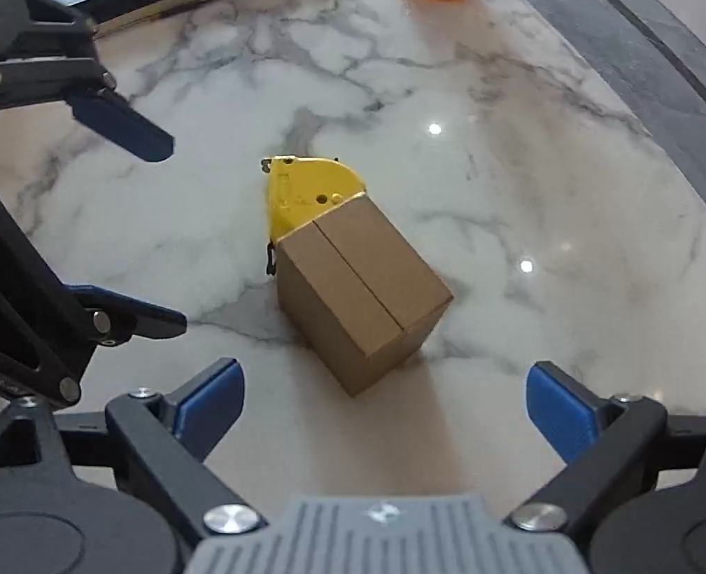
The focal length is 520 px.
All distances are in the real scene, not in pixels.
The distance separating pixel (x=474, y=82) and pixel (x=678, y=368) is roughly 225 millimetres.
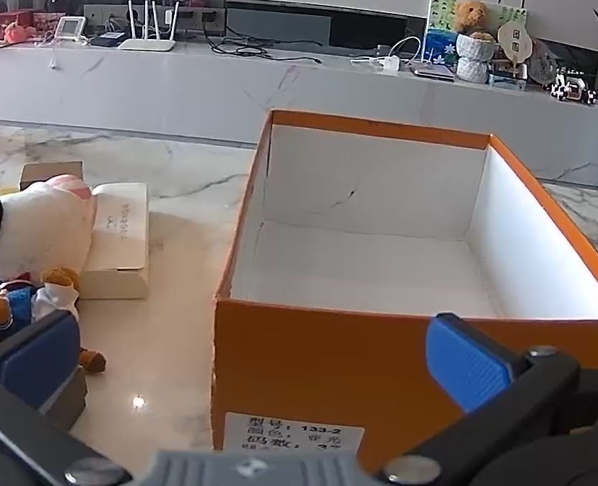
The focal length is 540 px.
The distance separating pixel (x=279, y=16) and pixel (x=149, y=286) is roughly 1768 millimetres.
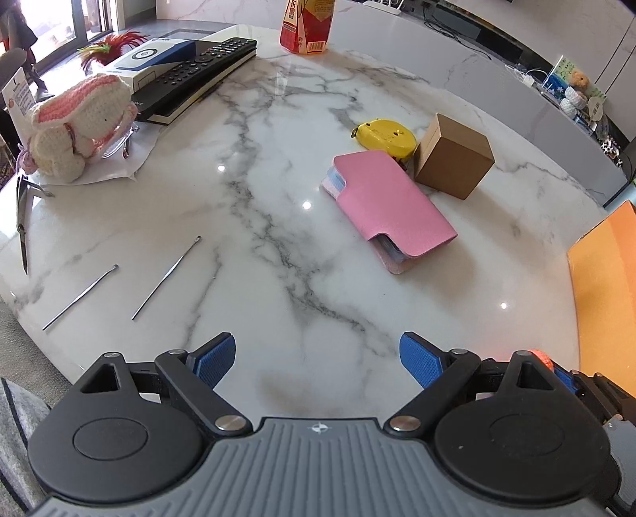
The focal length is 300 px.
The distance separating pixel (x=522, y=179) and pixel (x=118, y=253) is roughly 457 millimetres.
